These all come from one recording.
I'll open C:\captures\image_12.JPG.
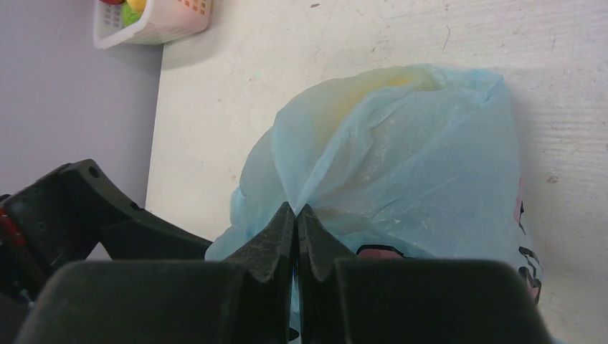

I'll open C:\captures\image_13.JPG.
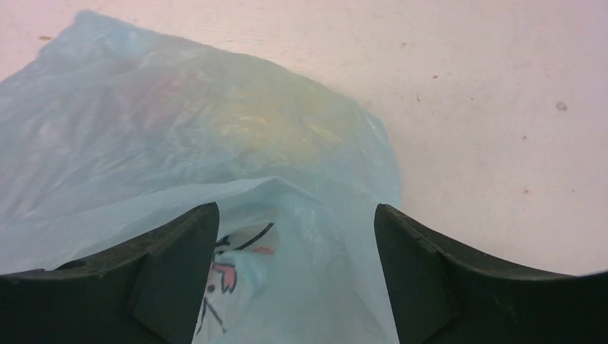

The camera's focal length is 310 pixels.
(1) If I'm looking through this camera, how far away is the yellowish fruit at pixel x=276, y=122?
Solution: 29.3 centimeters
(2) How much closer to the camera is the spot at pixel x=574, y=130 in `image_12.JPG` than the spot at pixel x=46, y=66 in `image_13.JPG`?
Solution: 12.2 centimeters
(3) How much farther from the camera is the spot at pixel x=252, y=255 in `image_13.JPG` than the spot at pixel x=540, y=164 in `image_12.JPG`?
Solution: 8.1 centimeters
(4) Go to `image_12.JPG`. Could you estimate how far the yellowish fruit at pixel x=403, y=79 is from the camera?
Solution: 22.0 centimeters
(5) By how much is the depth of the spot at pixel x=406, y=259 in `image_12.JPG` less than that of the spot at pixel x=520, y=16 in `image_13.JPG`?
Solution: 29.5 centimeters
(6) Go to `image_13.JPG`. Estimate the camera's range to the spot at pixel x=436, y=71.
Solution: 31.6 centimeters
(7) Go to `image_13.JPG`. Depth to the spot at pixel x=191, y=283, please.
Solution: 11.3 centimeters
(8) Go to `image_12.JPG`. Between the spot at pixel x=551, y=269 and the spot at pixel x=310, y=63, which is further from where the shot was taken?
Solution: The spot at pixel x=310, y=63
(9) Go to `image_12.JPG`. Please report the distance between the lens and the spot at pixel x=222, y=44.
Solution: 45.6 centimeters
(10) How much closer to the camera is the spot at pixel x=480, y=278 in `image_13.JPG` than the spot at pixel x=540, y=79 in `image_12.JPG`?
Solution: 13.3 centimeters
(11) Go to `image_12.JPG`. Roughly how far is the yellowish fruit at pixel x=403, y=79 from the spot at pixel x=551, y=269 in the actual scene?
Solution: 15.3 centimeters
